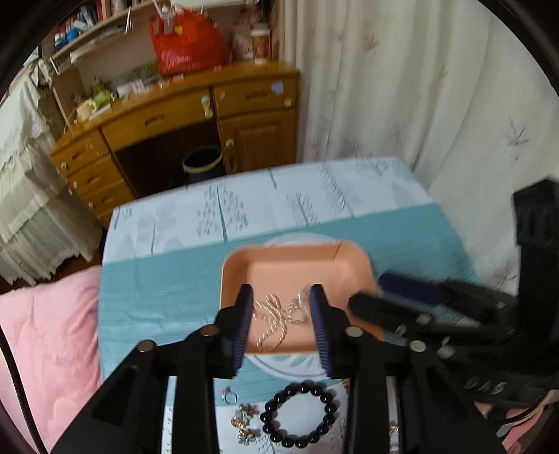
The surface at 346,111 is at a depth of 20.8 in.
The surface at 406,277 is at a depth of 5.8 in.
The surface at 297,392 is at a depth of 8.0 in.
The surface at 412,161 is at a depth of 17.1 in.
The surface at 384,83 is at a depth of 15.7 in.
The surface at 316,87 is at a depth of 24.3 in.
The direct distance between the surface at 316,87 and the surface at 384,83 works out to 11.6 in.
